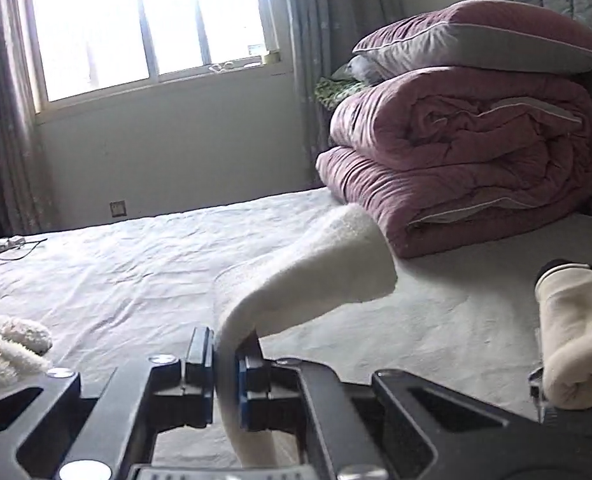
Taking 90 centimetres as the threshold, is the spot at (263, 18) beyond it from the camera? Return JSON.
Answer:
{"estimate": true}
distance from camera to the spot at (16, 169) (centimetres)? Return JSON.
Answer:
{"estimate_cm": 215.7}
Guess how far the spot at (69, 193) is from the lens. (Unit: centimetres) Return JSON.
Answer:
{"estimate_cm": 235.3}
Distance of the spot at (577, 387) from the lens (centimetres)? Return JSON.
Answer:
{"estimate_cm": 31.7}
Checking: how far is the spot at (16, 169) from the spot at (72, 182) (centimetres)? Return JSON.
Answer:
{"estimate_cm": 32.6}
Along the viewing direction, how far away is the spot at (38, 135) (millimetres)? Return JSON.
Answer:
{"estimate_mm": 2245}
